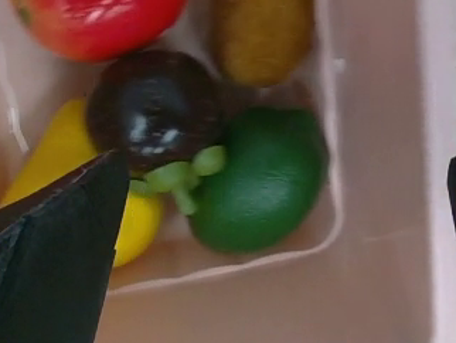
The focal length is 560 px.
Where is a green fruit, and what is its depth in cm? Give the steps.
Location: (265, 192)
Edge pixels: (225, 251), (300, 110)
Size in the image = sqrt((300 - 225)**2 + (251 - 110)**2) = 160 px
True size ~ 8.1 cm
Distance from the camera = focal length * true size / size in the image = 560 * 8.1 / 160 = 28.4 cm
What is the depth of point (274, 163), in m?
0.269
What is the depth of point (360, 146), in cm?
25.9
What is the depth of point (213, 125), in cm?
25.5
